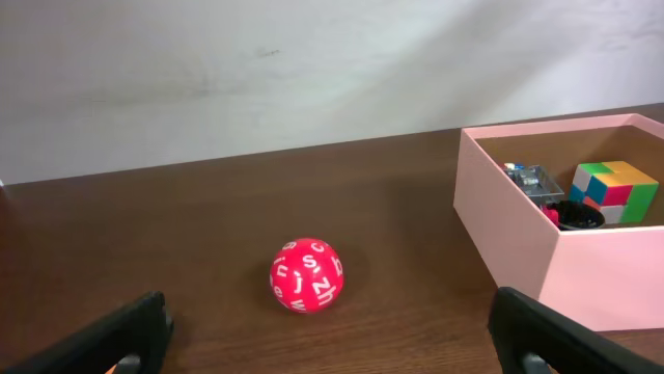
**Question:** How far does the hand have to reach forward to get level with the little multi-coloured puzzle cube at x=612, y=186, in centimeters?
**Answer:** 23.5 cm.

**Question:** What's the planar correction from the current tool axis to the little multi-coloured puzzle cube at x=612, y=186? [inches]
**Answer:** Right: 11.2 in; down: 3.0 in.

